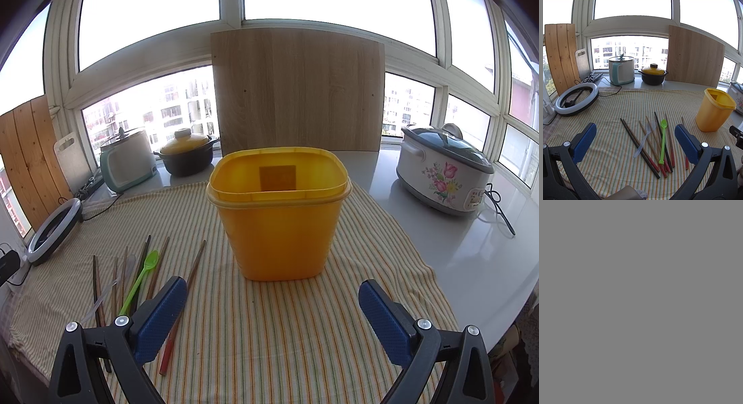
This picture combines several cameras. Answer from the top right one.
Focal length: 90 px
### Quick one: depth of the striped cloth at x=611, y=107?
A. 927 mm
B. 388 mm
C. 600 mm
B

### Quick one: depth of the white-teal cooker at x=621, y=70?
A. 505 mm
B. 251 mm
A

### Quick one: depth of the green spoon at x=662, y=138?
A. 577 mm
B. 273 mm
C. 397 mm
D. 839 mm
B

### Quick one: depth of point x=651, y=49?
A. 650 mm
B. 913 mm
A

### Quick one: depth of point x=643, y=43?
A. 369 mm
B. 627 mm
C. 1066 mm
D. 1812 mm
B

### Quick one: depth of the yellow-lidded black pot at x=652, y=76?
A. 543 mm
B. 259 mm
A

